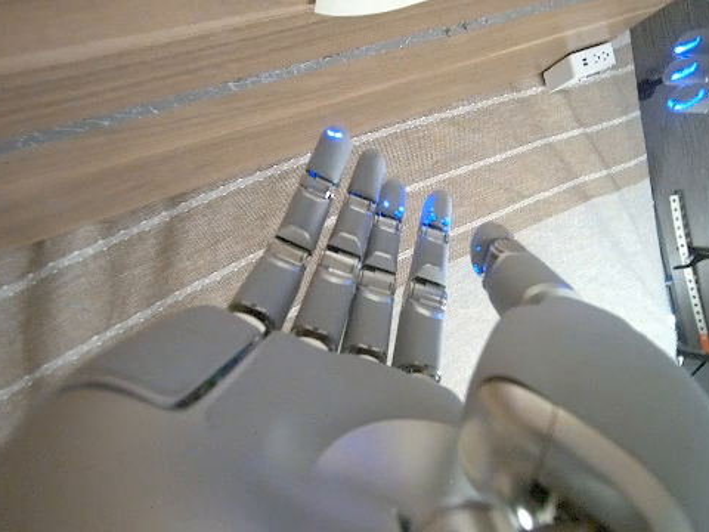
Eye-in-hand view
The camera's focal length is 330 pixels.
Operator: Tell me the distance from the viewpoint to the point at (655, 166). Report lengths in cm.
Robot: Around 113.8 cm
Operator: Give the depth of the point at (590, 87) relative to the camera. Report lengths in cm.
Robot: Around 77.0 cm
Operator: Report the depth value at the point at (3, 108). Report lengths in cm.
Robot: Around 23.2 cm
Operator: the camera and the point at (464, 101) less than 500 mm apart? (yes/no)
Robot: No
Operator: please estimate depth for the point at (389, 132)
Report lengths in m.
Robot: Around 0.633 m
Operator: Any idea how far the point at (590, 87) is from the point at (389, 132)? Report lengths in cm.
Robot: Around 56.3 cm
